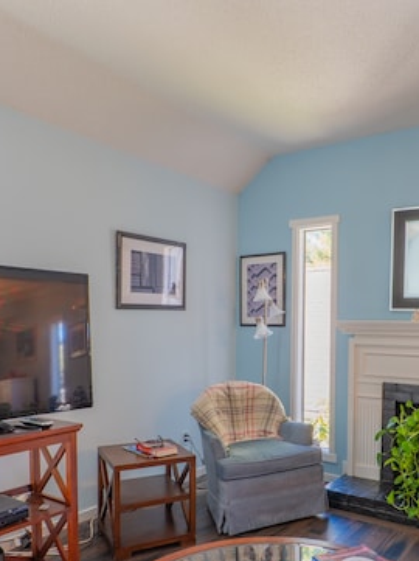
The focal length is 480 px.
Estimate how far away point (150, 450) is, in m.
2.813
